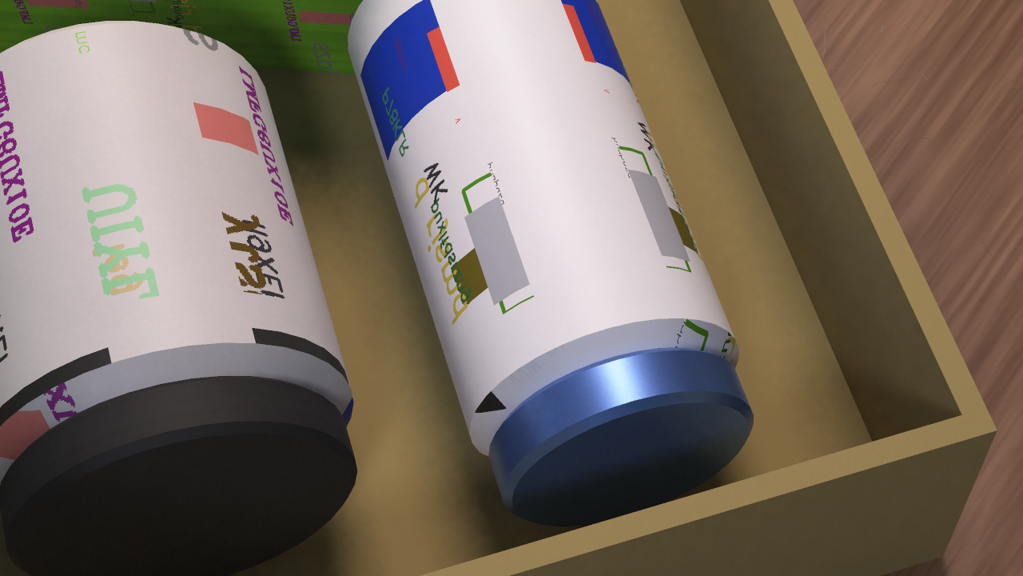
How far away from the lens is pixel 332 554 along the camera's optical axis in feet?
1.566

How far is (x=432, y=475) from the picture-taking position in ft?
1.597

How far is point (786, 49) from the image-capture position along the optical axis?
1.524ft

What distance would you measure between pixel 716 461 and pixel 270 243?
0.122 metres

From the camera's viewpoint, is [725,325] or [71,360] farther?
[725,325]

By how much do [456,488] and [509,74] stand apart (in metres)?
0.108

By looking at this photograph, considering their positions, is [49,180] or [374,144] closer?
[49,180]

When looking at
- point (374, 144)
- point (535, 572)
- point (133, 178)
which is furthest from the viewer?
point (374, 144)

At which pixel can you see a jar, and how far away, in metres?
[551,254], 0.439 metres

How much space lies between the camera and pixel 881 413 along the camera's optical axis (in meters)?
0.471

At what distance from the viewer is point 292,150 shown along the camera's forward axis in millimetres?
539

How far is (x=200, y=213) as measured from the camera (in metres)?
0.431

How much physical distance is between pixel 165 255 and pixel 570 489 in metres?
0.111

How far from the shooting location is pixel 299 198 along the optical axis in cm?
53.1

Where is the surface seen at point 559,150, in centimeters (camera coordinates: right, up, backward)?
(1.2, 3.3, -45.3)

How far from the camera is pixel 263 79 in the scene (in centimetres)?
55.2

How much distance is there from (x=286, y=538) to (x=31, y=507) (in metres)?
0.073

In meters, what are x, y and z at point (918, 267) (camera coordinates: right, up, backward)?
(0.094, 0.005, -0.429)
